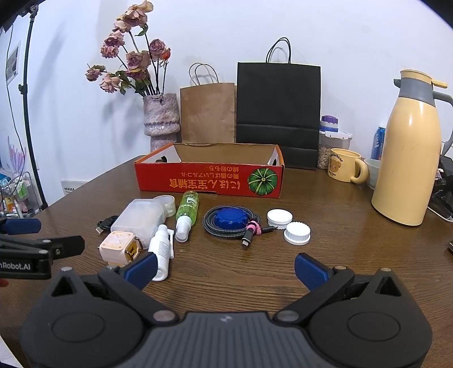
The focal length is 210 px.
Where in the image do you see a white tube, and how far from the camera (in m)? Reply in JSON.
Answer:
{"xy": [162, 252], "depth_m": 0.241}

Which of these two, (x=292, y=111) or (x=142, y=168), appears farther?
(x=292, y=111)

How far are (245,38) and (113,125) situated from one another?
68.9 cm

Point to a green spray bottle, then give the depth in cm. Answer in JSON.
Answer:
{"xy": [187, 215], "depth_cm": 32.2}

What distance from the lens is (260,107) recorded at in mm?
575

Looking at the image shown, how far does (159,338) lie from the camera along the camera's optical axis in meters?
0.044

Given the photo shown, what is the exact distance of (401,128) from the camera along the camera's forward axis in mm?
277

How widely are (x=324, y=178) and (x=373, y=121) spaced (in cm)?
34.5

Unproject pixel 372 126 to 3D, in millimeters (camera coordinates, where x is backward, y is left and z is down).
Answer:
(-597, -530, -283)

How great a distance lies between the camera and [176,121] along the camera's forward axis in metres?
0.690

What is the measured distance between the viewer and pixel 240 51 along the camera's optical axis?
0.596 metres

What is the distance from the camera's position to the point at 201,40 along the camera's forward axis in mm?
597

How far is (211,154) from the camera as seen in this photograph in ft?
2.099

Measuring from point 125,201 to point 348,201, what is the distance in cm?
49.2

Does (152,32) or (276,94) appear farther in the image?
(152,32)

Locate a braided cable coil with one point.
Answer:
[228,234]

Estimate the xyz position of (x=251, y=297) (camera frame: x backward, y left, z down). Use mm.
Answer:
(-211, -26, 100)

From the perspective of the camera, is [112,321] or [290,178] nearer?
[112,321]

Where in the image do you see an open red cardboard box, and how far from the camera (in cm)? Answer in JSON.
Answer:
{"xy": [210, 181], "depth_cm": 43.4}

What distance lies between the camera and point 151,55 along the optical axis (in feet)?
1.624

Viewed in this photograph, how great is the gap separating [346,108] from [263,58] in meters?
0.340
